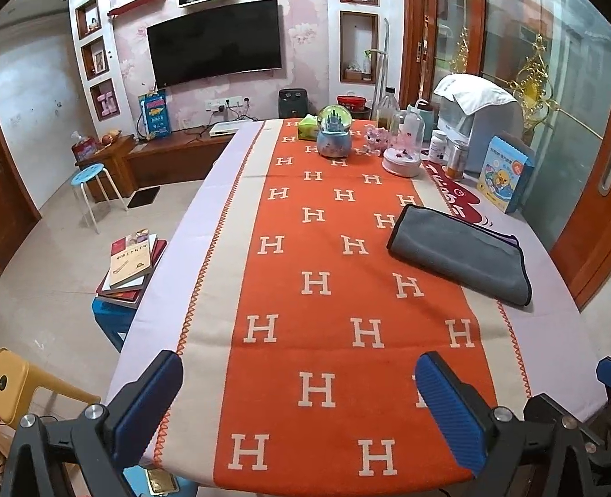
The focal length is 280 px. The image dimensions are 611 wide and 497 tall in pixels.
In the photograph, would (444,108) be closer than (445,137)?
No

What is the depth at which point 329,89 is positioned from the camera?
2.01m

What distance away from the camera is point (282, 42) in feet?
5.87

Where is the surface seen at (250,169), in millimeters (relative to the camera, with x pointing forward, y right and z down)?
(735, -149, -218)

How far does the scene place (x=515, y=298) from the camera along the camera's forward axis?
0.39 m

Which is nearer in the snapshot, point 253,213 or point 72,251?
point 253,213

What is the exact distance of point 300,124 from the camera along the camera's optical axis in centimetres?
85.0

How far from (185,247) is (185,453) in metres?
0.38

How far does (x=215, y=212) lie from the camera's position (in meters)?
0.59

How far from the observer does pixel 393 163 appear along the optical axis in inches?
27.36

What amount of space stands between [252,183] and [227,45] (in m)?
1.90

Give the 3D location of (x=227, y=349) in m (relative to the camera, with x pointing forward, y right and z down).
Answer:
(0.355, -0.107, 0.138)

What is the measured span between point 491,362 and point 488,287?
0.14 metres

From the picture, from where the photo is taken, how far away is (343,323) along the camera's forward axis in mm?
385

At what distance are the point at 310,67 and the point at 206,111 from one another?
988mm

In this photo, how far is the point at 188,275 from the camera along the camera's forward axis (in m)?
0.46

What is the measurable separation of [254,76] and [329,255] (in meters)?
2.16

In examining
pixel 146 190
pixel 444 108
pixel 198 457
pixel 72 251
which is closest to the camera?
pixel 198 457

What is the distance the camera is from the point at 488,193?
0.65 meters

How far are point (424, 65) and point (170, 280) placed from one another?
1733 millimetres

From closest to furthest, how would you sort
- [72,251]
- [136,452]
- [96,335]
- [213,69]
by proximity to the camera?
1. [136,452]
2. [96,335]
3. [72,251]
4. [213,69]

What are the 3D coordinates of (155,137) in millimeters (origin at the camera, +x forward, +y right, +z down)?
(2196, -1385, -1075)
